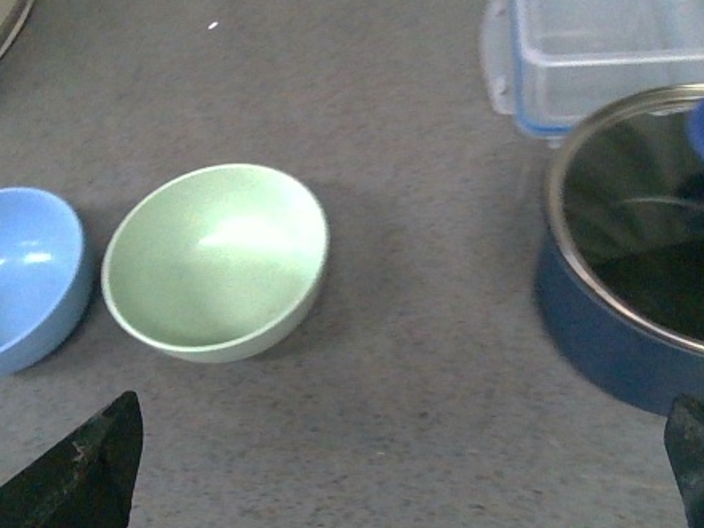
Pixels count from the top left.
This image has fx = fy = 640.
Input: What is the true 3D distance from the spot at pixel (72, 174) to the spot at pixel (204, 458) in metres?
Output: around 0.278 meters
Input: Could you check which is nearer to the camera, the spot at pixel (430, 188) or the spot at pixel (286, 472)?
Output: the spot at pixel (286, 472)
Input: If I'm looking through this camera, how far away is the spot at pixel (191, 50) in metres?
Output: around 0.594 meters
Input: The spot at pixel (210, 7) — depth in metres?
Output: around 0.634 meters
Input: From this vantage point, how far off is the spot at pixel (72, 174) in metres?
Output: around 0.514 meters
Input: Tell me the distance between the camera and the spot at pixel (56, 10). Use metres.
Output: around 0.666 meters
Input: is the camera less than 0.2 meters away from the spot at pixel (204, 458)
Answer yes or no.
Output: no
